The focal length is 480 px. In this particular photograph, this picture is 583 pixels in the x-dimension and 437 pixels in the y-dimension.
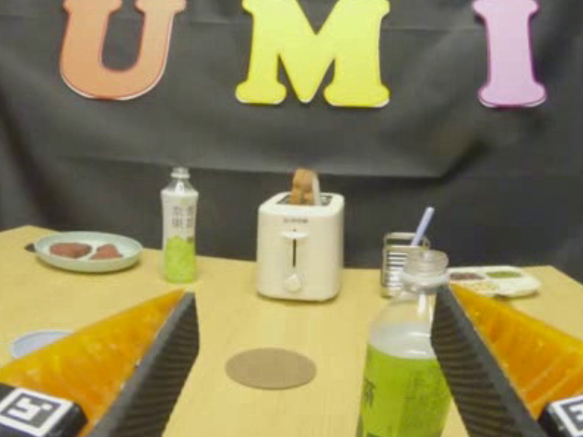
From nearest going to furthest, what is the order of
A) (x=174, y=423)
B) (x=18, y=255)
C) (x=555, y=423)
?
1. (x=555, y=423)
2. (x=174, y=423)
3. (x=18, y=255)

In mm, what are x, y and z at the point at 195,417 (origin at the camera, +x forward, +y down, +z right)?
(403, 221, -90)

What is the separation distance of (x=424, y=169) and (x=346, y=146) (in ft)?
0.575

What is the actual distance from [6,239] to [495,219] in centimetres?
105.8

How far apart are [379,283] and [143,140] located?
24.04 inches

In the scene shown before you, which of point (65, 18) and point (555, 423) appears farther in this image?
point (65, 18)

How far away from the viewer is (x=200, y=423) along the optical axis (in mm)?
395

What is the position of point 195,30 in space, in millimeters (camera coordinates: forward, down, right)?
(965, -471, -223)

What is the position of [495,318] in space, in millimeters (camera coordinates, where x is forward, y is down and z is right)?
(126, 36, 57)

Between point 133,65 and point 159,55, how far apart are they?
0.070 meters

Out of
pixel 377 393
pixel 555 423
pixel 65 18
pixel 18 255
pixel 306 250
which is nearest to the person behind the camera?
pixel 555 423

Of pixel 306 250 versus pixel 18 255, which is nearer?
pixel 306 250

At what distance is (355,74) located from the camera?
0.955 meters

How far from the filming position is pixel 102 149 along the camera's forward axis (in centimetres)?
102.0

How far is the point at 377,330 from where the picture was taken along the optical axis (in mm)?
276

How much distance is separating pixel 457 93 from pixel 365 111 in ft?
0.664

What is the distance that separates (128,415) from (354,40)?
99.4cm

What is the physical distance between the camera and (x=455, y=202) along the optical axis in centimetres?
97.5

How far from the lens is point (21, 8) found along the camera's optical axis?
97.7 centimetres

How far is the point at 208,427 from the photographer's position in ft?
1.272

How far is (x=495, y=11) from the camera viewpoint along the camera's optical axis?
87.9 centimetres

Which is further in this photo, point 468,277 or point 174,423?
point 468,277

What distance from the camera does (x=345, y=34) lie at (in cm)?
94.2
